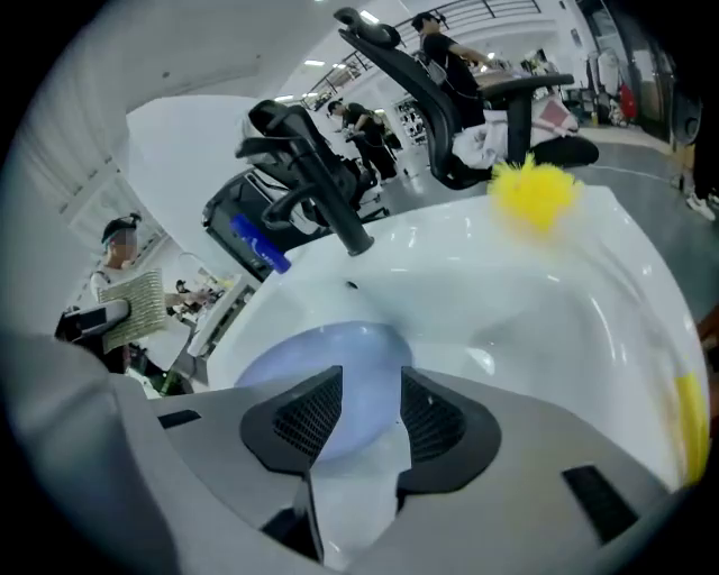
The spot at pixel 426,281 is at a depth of 18.4 centimetres.
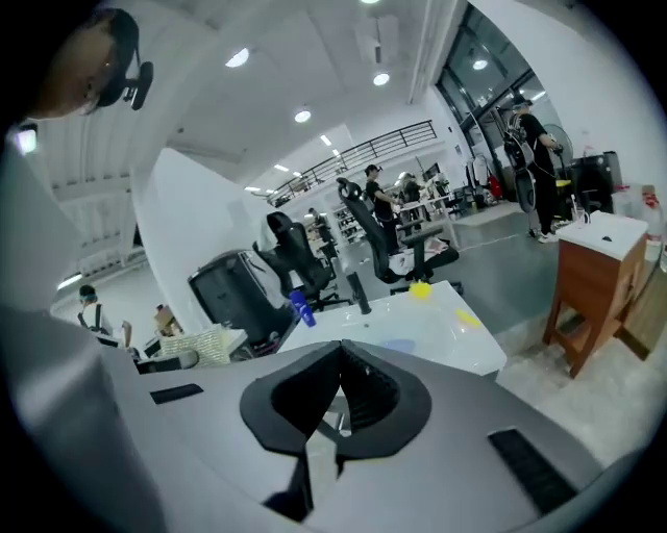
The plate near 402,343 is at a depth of 41.8 centimetres.
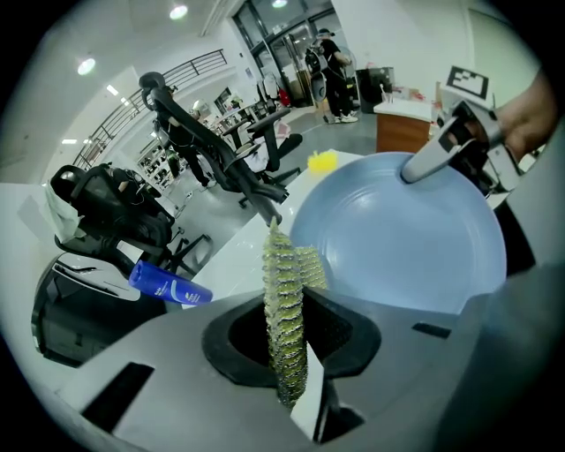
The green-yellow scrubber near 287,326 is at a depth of 7.1 centimetres.
